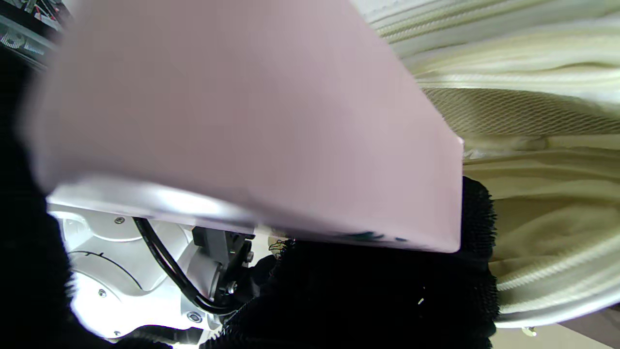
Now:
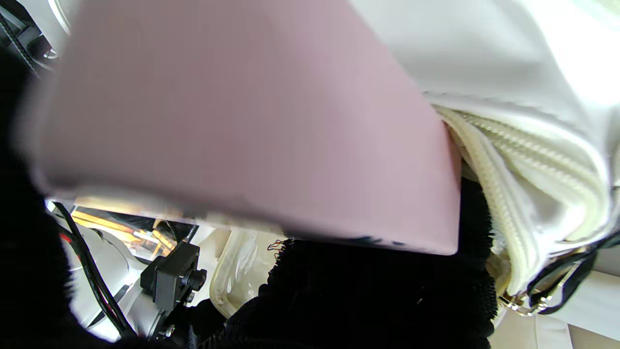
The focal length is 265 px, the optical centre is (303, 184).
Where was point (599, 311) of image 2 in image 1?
out of view
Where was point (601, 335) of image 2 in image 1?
out of view
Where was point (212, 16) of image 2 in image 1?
out of view
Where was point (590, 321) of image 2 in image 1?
out of view
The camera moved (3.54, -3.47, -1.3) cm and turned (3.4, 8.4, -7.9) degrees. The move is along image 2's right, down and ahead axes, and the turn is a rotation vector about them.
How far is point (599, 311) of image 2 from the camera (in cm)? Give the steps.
Match in image 1: out of view, so can't triangulate
Depth ≈ 31.2 cm
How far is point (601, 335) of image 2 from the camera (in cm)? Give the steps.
Match in image 1: out of view, so can't triangulate
Depth ≈ 30.1 cm
